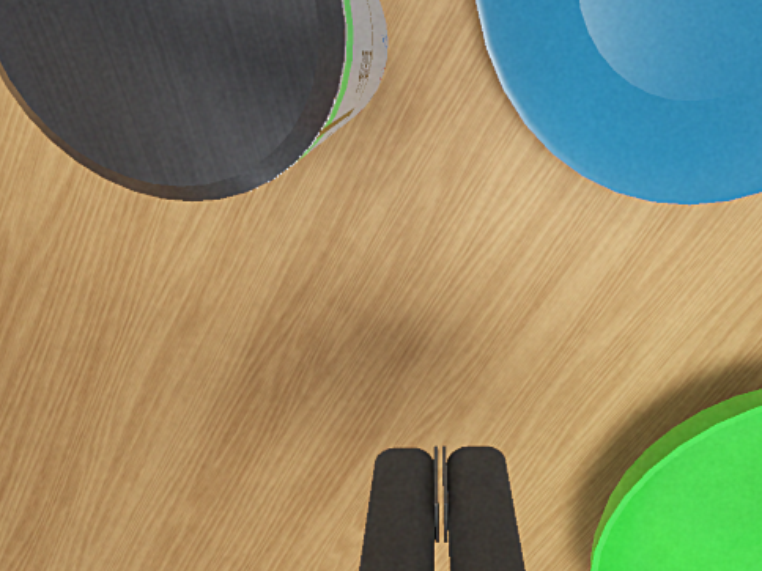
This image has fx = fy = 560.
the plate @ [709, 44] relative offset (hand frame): right by 10.2 cm, up by 8.6 cm and forward by 13.1 cm
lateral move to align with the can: left by 4.6 cm
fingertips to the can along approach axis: 1.2 cm
